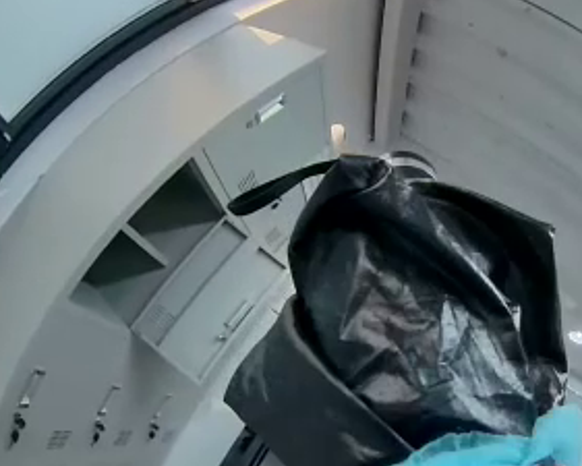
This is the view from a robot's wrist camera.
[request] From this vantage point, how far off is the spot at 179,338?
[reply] 0.90m
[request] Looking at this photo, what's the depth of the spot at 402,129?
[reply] 2.37m
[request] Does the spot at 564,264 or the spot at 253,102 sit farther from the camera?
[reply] the spot at 564,264
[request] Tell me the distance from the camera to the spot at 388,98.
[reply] 2.03m
